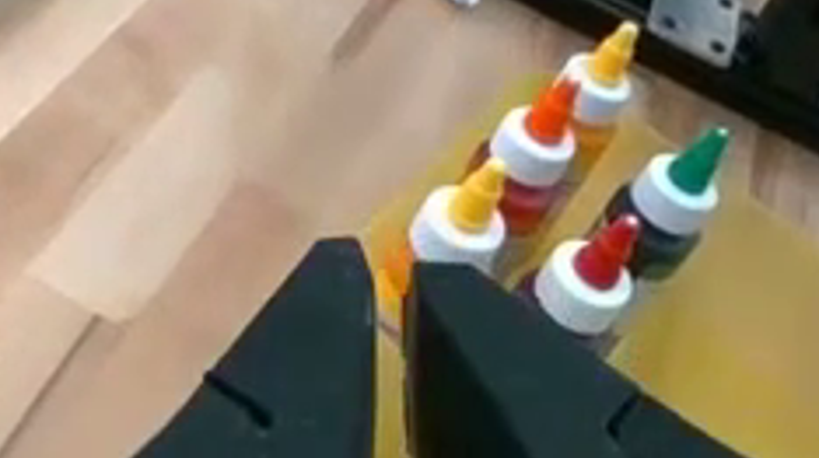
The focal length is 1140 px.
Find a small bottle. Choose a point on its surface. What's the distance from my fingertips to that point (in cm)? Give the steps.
Where the fingertips would meet: pixel (402, 296), depth ≈ 11.0 cm
Small bottle: pixel (533, 141), depth ≈ 39.6 cm
Forward = object depth - fingertip depth = 39.6 - 11.0 = 28.6 cm
Right of the fingertips ≈ 7.2 cm
Down from the fingertips ≈ -0.4 cm
Total distance = √(forward² + right² + down²) = √(28.6² + 7.2² + (-0.4)²) = 29.5 cm
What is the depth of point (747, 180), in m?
0.59
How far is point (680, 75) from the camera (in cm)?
63.2
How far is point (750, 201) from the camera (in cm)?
57.1
